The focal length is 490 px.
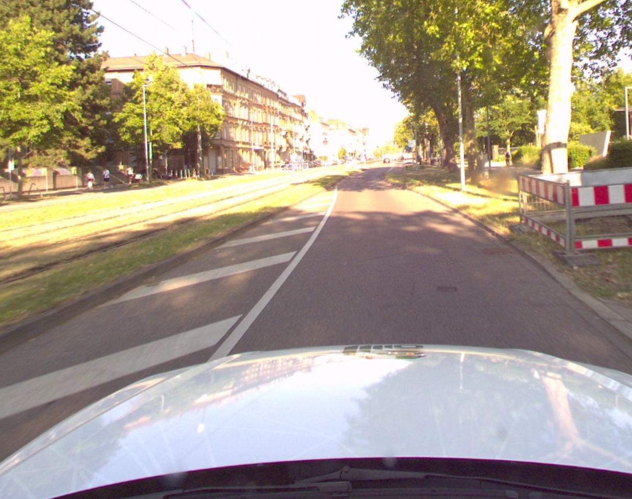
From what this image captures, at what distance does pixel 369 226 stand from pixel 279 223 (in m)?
2.61

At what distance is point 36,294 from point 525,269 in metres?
6.16

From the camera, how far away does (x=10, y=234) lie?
13547 millimetres

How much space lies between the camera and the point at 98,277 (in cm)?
709

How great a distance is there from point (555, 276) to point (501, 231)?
350 centimetres

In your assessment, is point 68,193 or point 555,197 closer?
point 555,197

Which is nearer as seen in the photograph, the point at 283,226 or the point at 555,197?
the point at 555,197

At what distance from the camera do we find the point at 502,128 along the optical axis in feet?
209

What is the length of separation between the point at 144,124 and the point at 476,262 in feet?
141

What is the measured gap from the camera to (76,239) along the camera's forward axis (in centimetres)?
1180

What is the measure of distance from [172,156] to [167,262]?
62052 mm

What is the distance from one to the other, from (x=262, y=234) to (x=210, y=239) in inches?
75.4

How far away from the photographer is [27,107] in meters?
30.9

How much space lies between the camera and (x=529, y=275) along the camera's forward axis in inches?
245

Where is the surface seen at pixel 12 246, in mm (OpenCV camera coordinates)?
(-6183, -166, 11273)

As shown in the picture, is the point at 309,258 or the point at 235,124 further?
the point at 235,124

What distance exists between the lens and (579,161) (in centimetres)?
3029

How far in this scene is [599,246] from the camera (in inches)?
255

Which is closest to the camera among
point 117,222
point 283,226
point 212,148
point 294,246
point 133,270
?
point 133,270

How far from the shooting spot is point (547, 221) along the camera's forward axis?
8836 millimetres

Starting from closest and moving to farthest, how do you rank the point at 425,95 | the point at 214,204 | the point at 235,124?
the point at 214,204 → the point at 425,95 → the point at 235,124

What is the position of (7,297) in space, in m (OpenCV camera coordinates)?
(-3.61, 0.49, 6.61)

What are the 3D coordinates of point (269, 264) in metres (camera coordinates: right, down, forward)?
(-0.66, 0.20, 7.91)
